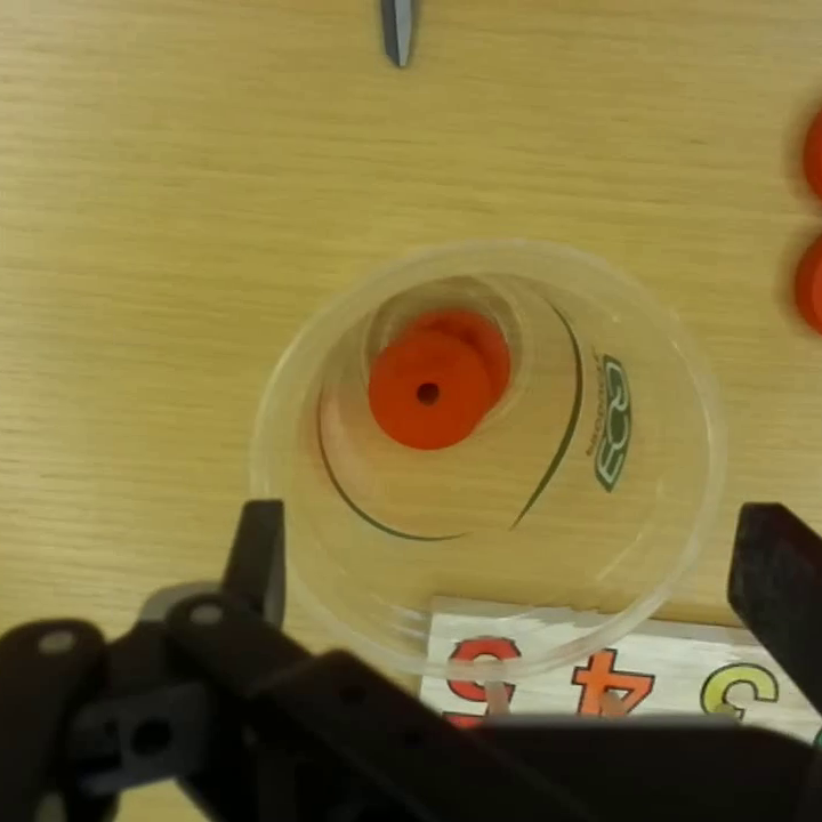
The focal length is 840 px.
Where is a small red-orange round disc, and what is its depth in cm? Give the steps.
Position in the image: (428, 392)
Edges: (391, 437), (464, 342)
Apparent span = sqrt((464 - 391)^2 + (437 - 342)^2) = 120 px
Physical span: about 3.7 cm
Distance = focal length * physical span / apparent span = 840 * 3.7 / 120 = 25.9 cm
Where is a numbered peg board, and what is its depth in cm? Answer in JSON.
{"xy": [683, 669], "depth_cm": 29.6}
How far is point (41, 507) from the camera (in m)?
0.289
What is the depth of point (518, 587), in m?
0.299
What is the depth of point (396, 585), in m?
0.302
